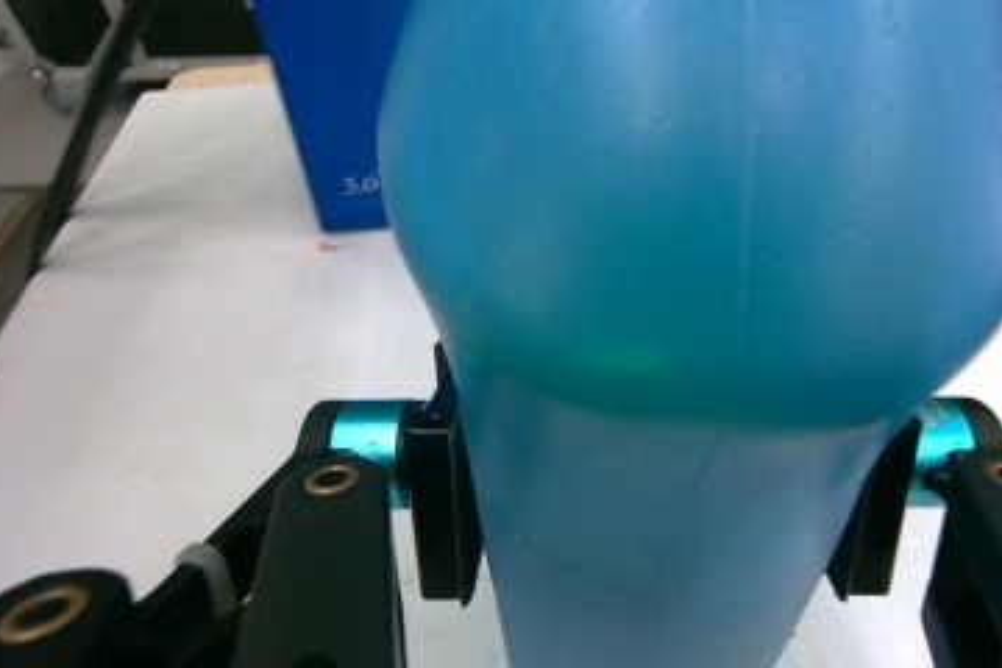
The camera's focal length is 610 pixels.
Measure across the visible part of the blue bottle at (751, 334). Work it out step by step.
Actual size ≈ 4.9 cm
Opposite edges: (443, 334), (989, 334)
Size in pixels = 989 - 443 = 546 px
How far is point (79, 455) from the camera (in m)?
0.236
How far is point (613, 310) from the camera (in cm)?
4.9
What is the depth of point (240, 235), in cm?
33.5
